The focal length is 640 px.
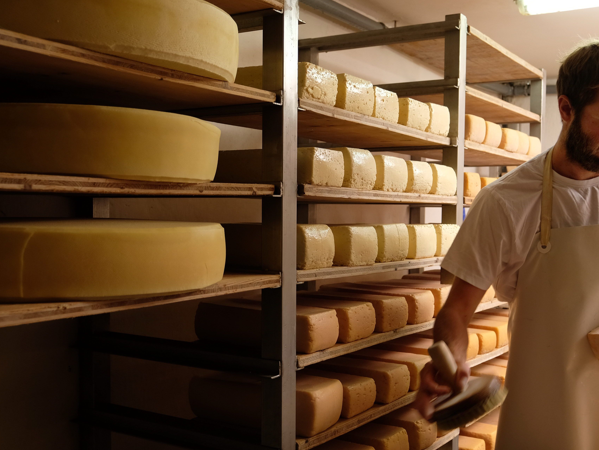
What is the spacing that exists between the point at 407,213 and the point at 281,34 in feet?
7.27

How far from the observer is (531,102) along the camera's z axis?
13.2 feet

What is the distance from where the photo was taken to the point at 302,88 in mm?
1939

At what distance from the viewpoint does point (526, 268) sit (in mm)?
1866

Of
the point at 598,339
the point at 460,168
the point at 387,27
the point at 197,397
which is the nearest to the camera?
the point at 598,339

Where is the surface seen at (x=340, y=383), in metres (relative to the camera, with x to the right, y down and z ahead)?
(0.13, 0.51, 2.07)

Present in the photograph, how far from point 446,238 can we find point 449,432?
0.85 m

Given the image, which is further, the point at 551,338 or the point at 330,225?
the point at 330,225

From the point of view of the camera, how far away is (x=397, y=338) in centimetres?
264

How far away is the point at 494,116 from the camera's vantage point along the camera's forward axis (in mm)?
3843

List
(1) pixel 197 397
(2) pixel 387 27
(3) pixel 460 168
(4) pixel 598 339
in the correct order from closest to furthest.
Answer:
(4) pixel 598 339 < (1) pixel 197 397 < (3) pixel 460 168 < (2) pixel 387 27

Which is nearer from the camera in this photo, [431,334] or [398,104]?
[398,104]

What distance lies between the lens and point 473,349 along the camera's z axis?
2946 mm

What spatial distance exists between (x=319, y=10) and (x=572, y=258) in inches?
74.0

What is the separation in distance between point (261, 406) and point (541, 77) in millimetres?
2901

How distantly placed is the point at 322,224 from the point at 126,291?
845mm

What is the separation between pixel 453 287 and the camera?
6.25ft

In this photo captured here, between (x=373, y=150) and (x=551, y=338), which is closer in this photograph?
(x=551, y=338)

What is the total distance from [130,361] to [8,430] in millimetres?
447

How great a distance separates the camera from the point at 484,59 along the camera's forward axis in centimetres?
346

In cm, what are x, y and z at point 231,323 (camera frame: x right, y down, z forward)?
(-21, 31, 208)

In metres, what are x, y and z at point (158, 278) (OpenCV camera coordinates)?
(-0.28, 0.11, 1.35)

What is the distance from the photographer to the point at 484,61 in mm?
3495
